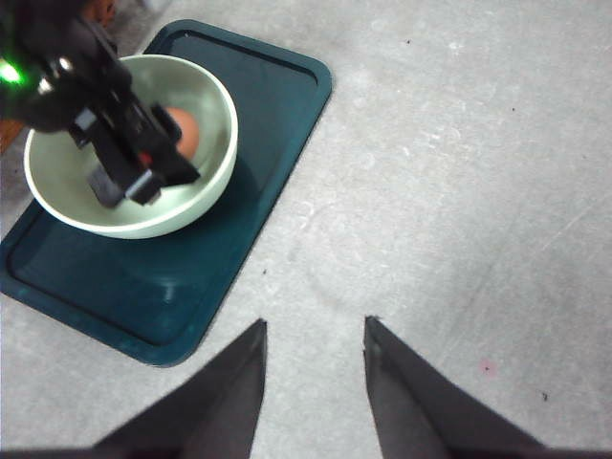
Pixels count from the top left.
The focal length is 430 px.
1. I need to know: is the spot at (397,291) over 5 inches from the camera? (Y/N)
Y
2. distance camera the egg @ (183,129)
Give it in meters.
Around 0.300 meters.
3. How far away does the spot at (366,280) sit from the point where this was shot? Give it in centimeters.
The camera is 30.0 centimeters from the spot at (366,280).
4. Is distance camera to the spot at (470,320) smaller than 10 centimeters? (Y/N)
N
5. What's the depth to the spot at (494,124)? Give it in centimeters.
The spot at (494,124) sits about 34.7 centimeters away.
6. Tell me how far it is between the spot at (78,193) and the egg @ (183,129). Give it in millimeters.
I get 82 millimeters.
